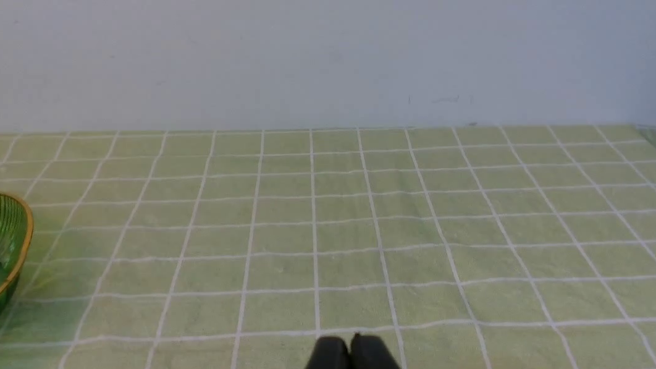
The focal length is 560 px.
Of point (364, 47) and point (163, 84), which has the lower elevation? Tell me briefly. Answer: The one that's lower is point (163, 84).
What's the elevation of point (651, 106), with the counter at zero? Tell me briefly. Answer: Relative to the counter, the height of point (651, 106) is 0.017 metres.
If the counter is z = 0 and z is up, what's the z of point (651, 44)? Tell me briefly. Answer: Relative to the counter, the height of point (651, 44) is 0.083 metres.
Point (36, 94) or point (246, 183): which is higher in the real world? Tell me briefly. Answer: The one that's higher is point (36, 94).
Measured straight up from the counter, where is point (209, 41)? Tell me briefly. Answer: Relative to the counter, the height of point (209, 41) is 0.093 metres.
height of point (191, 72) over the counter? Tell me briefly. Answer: Relative to the counter, the height of point (191, 72) is 0.063 metres.
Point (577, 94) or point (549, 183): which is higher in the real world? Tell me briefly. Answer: The one that's higher is point (577, 94).
